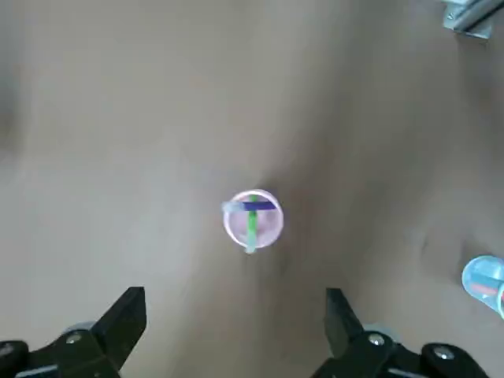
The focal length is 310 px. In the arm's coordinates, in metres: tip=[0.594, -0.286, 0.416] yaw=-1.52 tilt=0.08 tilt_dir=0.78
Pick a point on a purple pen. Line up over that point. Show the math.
Purple pen: pixel (258, 206)
Going straight down, the gripper lands at: (263, 208)
Gap right in the image ≈ -0.008 m
Gap up in the image ≈ 0.003 m
Image right, in the arm's axes = (cos(yaw), sin(yaw)) = (cos(-1.52), sin(-1.52)) = (0.051, -0.999)
Image up, in the arm's axes = (-sin(yaw), cos(yaw)) = (0.999, 0.051)
Move = gap right · image right + gap up · image up = -0.008 · (0.051, -0.999) + 0.003 · (0.999, 0.051) = (0.003, 0.008) m
Target = tip + move = (0.594, -0.286) + (0.003, 0.008) = (0.597, -0.278) m
Distance to move = √(0.003² + 0.008²) = 0.009 m
Lined up before moving (within 0.02 m)? 0.009 < 0.02, so yes
